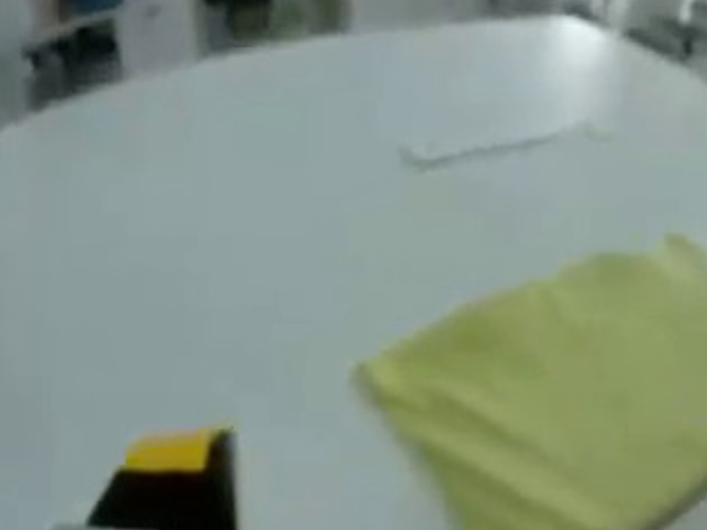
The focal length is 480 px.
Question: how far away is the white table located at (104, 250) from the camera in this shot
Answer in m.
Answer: 0.497 meters.

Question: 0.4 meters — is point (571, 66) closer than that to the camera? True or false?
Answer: False.

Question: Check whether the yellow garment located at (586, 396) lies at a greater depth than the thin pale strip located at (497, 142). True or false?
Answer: False.

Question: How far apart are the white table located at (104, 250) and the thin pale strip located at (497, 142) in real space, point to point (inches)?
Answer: 20.0 inches.

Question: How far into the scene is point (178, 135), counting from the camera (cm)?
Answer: 68.1 centimeters.

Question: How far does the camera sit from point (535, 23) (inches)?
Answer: 41.9 inches.

